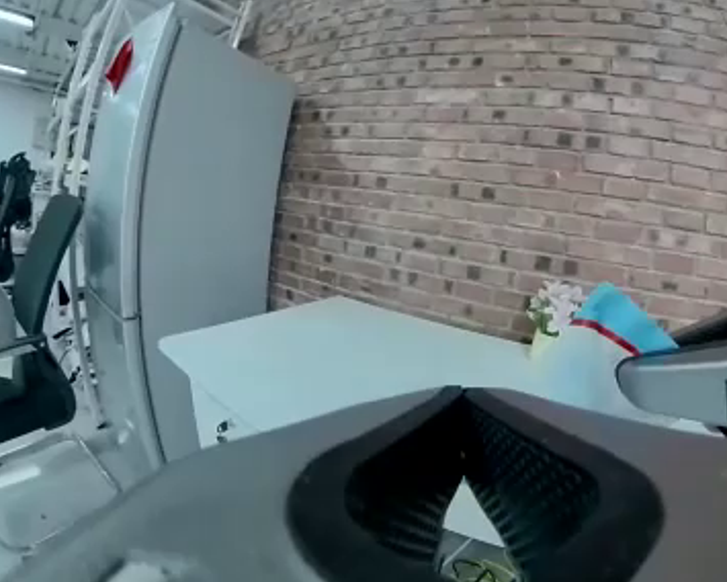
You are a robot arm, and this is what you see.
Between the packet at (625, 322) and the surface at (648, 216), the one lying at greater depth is the surface at (648, 216).
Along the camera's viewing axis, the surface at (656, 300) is 56.0cm out.
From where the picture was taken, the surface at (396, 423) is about 8.8cm away.
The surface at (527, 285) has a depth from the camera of 74.5cm.
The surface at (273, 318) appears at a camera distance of 81.9cm.
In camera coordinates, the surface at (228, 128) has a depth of 88.2cm.
